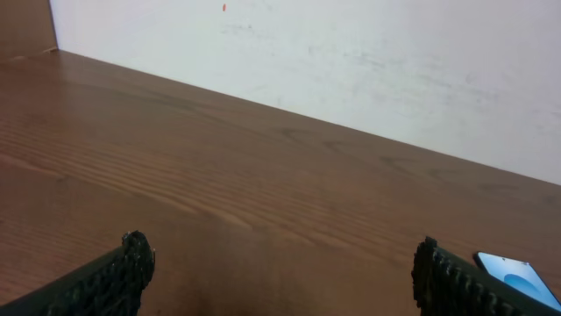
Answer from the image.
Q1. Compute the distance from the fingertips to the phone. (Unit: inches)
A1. about 15.6 inches

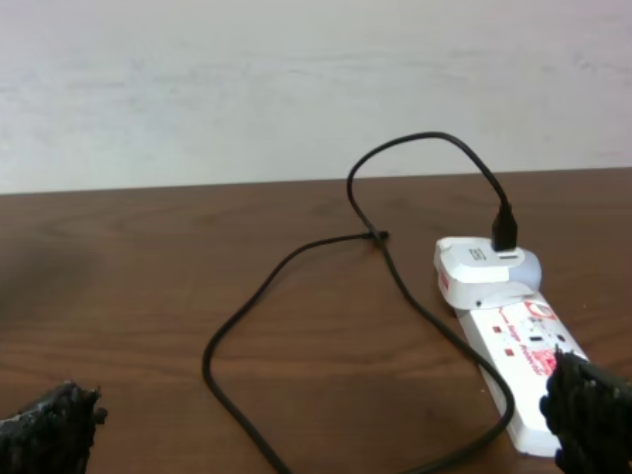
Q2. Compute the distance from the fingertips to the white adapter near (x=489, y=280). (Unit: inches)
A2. about 10.5 inches

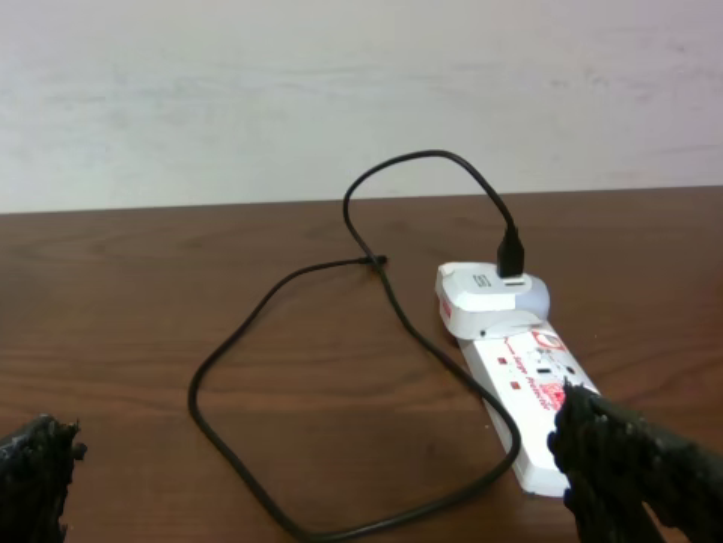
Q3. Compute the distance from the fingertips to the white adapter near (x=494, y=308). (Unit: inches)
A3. about 10.5 inches

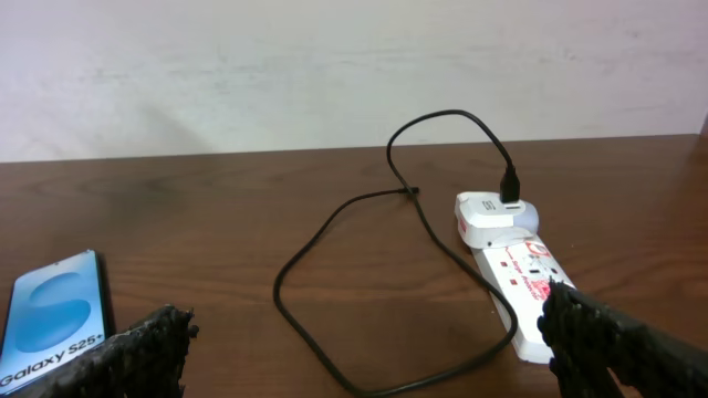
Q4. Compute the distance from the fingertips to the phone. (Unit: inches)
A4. about 13.7 inches

